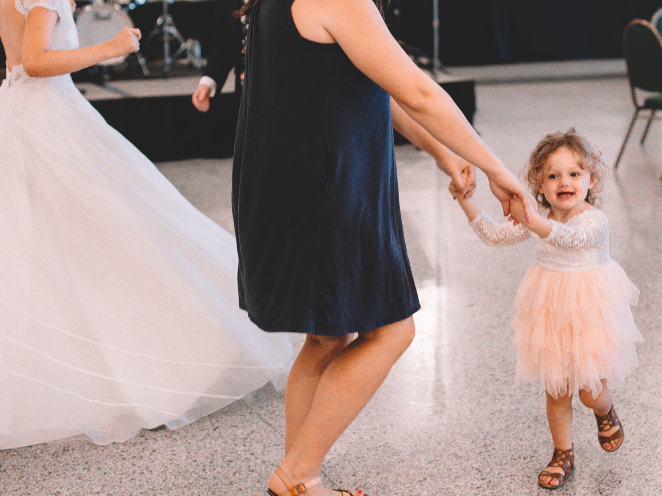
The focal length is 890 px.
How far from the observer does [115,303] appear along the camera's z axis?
2.47 meters

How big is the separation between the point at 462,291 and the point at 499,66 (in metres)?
8.72

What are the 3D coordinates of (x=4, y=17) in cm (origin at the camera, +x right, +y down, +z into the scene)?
(-92, -65, 256)

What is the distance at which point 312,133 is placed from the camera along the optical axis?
1644 mm

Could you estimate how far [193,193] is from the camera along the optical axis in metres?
5.33

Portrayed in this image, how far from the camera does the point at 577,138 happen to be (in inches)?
77.3

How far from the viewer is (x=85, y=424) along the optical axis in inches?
94.3

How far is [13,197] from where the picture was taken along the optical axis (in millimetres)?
2475

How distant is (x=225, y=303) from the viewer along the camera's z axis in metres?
2.58

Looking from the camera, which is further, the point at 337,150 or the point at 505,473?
the point at 505,473

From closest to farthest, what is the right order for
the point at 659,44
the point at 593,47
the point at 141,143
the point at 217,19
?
the point at 217,19 < the point at 659,44 < the point at 141,143 < the point at 593,47

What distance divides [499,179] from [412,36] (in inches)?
358

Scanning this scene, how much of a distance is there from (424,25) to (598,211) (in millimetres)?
8783

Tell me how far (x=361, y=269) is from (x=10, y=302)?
1116mm

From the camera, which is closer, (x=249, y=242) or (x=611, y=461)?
(x=249, y=242)

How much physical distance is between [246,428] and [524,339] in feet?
2.82

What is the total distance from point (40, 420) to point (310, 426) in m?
0.87

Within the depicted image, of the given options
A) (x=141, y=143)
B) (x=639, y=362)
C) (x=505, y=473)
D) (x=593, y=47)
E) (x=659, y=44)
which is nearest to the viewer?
(x=505, y=473)

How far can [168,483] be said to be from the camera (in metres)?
2.21

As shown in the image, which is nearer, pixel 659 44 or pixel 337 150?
pixel 337 150

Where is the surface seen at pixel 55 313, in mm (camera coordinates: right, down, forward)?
(-732, 174, 2424)

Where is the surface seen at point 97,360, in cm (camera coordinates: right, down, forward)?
(-62, 30, 243)

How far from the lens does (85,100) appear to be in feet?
8.82
